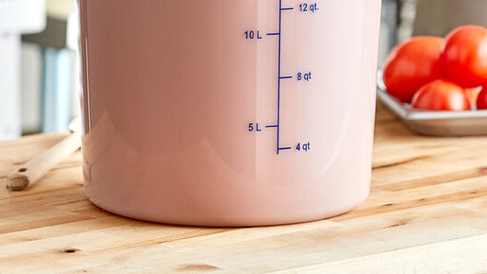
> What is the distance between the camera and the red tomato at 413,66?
1.91 m.
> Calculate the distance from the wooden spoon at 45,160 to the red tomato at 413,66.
0.42 m.
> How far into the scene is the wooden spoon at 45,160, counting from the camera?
1.71 m.
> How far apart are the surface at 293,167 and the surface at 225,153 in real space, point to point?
0.06 m.
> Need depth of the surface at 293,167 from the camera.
1.58 m.
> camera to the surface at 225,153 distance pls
1.56 m.
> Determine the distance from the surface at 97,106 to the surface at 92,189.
0.08 m.
